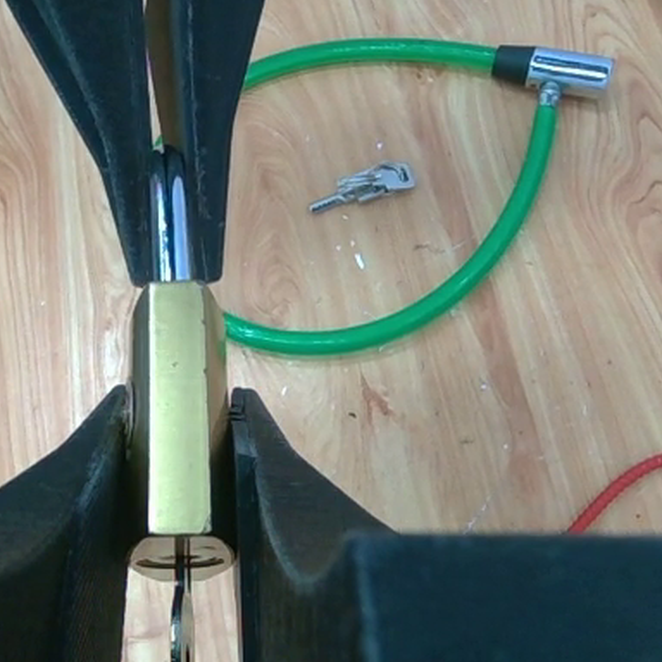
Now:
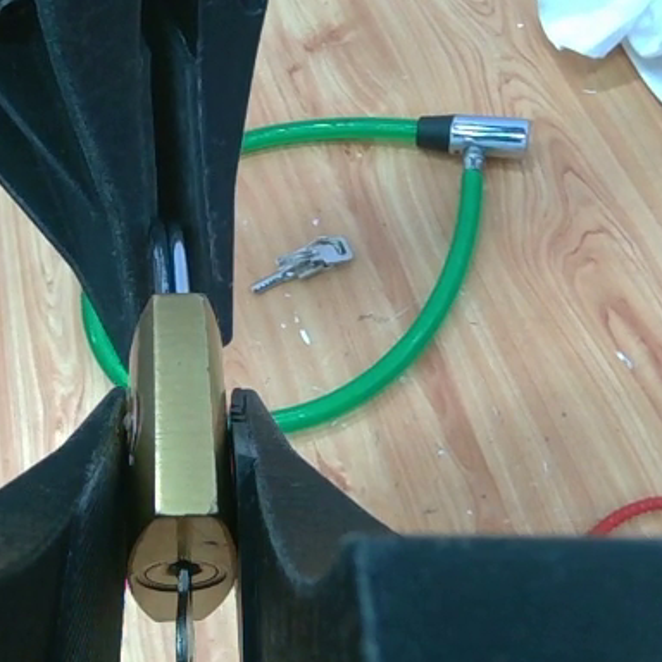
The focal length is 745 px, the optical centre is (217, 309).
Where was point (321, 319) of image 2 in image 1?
[377, 245]
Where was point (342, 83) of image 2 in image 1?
[419, 1]
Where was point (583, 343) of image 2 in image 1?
[637, 294]
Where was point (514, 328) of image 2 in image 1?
[570, 272]
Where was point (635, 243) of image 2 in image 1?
out of view
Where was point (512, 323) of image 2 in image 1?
[569, 266]
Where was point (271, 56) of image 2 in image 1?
out of view
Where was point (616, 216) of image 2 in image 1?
out of view
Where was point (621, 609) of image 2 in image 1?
on the gripper
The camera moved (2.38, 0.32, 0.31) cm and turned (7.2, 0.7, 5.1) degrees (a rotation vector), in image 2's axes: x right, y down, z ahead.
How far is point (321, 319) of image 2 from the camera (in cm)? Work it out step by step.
Same point in image 1: (377, 245)
Lens distortion: small
With the camera's turn undone = (377, 245) rotated by (-7.2, -0.7, -5.1) degrees = (365, 325)
Disparity in x = 365 - 321 = 44 px
Pixels from centre = 365 - 217 = 148 px
Depth = (focal length * move right - pixels from centre * move ahead) / disparity = (745 * 2.38 - 148 * 0.31) / 44 = (1773.1 - 45.88) / 44 = 1727.22 / 44 = 39.3 cm
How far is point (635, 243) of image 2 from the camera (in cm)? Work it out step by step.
Same point in image 1: out of view, so can't triangulate
Depth ~ 37.4 cm
